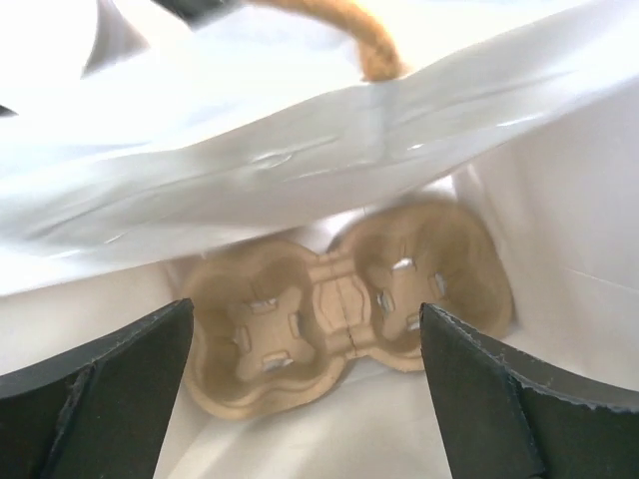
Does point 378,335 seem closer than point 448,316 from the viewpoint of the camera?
No

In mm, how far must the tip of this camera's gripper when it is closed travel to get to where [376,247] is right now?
179

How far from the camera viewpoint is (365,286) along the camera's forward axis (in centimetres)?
31.6

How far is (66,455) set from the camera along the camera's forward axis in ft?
0.243

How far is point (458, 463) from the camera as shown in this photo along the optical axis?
0.104 metres

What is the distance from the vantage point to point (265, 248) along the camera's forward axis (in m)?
0.324

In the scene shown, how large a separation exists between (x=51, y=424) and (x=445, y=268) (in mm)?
279

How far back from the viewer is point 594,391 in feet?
0.223

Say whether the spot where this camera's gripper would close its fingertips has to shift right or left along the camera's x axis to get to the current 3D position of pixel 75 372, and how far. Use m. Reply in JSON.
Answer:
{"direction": "left", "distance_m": 0.042}

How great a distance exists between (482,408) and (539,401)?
25 millimetres

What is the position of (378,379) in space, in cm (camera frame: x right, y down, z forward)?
(4.2, 10.7, 30.4)

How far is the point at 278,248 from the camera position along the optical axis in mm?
324

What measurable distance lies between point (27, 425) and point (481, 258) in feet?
0.973

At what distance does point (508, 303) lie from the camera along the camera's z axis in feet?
0.976

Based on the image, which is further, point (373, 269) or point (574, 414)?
point (373, 269)

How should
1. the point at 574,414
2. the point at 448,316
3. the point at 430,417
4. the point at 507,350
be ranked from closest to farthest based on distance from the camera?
the point at 574,414
the point at 507,350
the point at 448,316
the point at 430,417

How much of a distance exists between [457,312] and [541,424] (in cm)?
24.5

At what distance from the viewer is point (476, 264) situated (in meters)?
0.305

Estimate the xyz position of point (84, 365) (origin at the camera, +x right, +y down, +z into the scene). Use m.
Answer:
(-0.051, 0.026, 0.082)

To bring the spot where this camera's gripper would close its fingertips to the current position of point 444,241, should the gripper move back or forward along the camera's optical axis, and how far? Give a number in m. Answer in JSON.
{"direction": "forward", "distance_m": 0.163}

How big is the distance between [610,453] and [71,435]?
0.092 m

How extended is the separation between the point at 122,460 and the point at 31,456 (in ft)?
0.112

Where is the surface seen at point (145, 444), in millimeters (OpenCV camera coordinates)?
(-50, 56, 107)

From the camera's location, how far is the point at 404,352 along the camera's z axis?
304 mm

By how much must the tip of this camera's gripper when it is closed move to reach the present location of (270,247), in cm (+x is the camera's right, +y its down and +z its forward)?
(-3.8, -2.0, 17.6)

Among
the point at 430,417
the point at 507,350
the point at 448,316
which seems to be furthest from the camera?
the point at 430,417

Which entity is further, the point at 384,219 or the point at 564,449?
the point at 384,219
